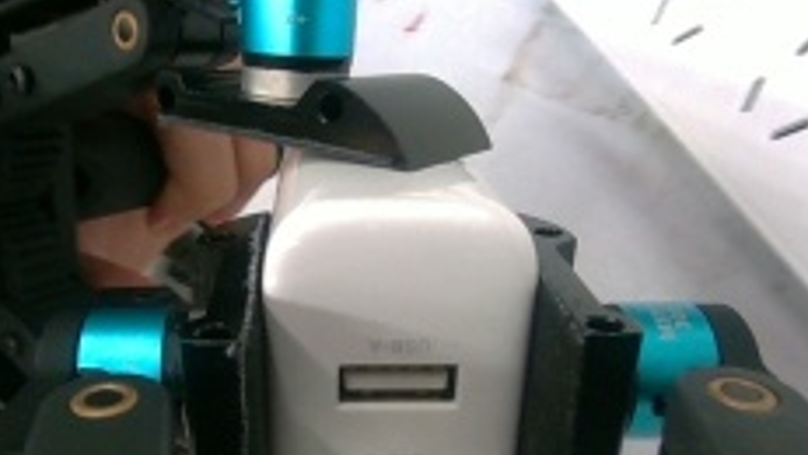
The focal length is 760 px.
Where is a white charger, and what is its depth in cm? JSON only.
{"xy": [390, 407], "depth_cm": 9.8}
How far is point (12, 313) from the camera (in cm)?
15.1
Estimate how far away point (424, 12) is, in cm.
34.9
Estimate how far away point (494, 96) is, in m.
0.28
